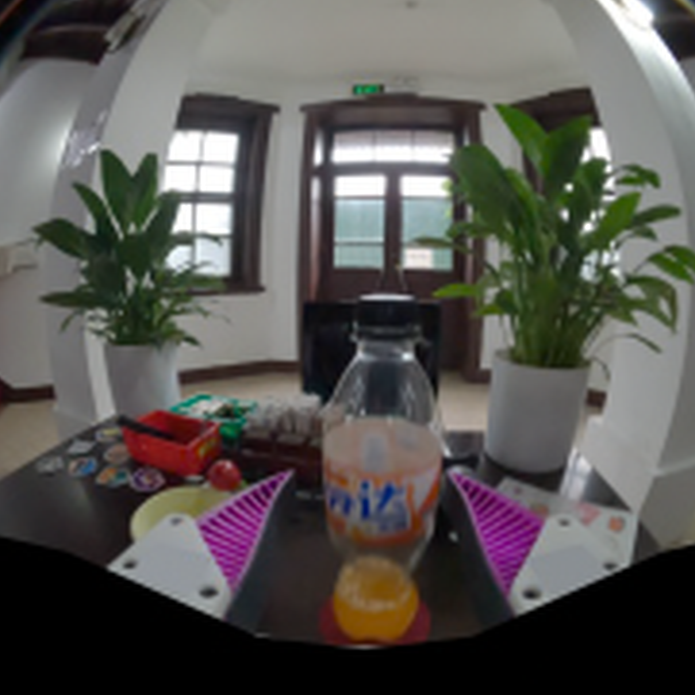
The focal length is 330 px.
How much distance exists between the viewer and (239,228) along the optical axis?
3277mm

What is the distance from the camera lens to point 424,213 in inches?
129.66

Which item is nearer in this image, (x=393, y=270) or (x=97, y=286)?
(x=97, y=286)

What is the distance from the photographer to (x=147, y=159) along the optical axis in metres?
0.420

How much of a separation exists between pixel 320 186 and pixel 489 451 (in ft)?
11.242

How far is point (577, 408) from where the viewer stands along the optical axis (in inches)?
15.49

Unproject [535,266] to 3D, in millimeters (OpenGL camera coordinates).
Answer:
(276, 119, -430)

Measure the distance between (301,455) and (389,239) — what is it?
325.7 cm

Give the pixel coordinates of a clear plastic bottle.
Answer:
(382, 439)

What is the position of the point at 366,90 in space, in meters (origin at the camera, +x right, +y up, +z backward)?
(0.156, 2.703, -2.749)

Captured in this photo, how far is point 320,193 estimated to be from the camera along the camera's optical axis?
330.2 centimetres

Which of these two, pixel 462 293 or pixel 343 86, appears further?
pixel 343 86

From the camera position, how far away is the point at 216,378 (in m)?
3.207

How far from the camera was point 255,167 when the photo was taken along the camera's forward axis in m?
3.066

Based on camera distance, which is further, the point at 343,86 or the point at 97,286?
the point at 343,86

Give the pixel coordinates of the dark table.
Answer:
(71, 512)

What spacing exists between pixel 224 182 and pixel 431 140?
2.302 m

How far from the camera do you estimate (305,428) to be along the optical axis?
0.465 meters

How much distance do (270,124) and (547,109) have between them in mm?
2919
